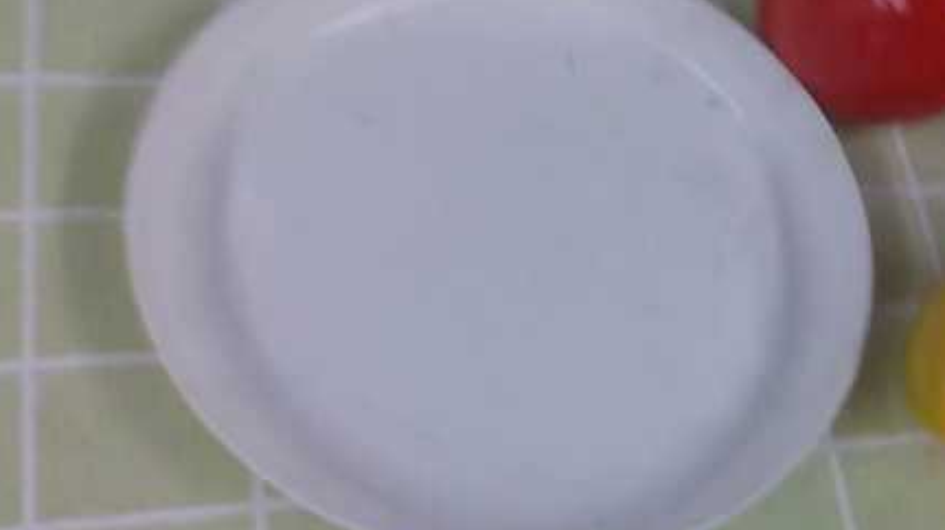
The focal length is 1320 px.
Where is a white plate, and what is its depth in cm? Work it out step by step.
Location: (496, 235)
Edges: (128, 246), (869, 246)
Span in the image = 869 - 128 = 741 px
Actual span ~ 18.5 cm
Depth = focal length * actual span / span in the image = 1320 * 18.5 / 741 = 33.0 cm
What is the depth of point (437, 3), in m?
0.366
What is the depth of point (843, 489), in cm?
34.1
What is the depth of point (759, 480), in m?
0.313
